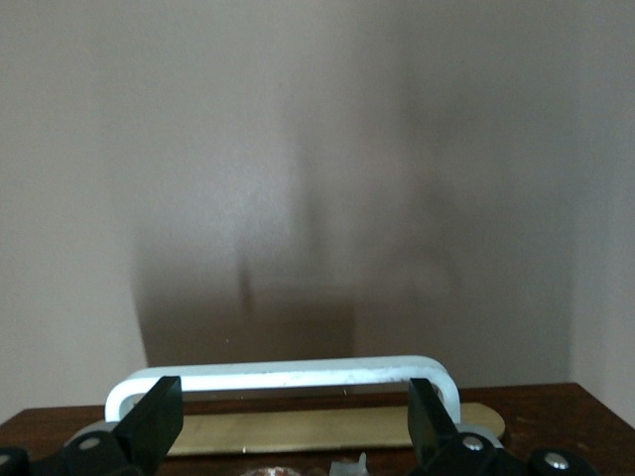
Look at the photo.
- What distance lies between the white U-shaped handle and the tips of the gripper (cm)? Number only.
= 3.3
